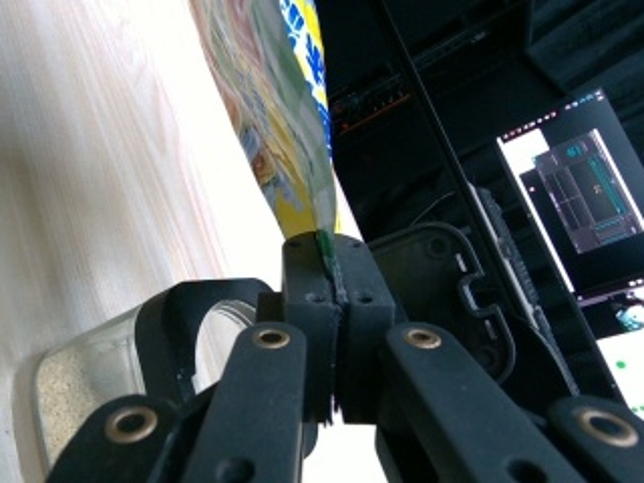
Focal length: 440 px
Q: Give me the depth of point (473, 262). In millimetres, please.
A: I'd estimate 190 mm.
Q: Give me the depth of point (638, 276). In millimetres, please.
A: Roughly 1599 mm from the viewpoint.
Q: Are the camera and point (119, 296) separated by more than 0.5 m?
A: No.
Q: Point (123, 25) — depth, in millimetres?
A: Depth: 320 mm.
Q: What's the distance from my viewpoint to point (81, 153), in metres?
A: 0.234 m, roughly.
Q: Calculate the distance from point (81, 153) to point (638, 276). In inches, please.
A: Around 72.4 in, point to point.
